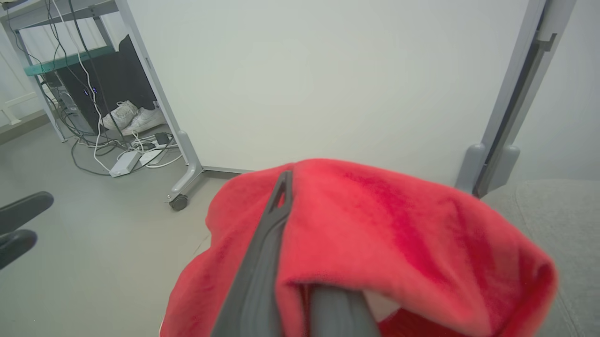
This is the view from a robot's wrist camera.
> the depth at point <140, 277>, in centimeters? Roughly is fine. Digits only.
65
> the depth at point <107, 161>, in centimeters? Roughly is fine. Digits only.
124
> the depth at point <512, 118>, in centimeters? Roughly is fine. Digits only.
53
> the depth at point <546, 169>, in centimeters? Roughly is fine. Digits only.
57
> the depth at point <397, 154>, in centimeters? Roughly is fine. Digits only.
67
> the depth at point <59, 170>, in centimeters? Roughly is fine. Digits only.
123
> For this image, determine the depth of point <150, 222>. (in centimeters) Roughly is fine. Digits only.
83
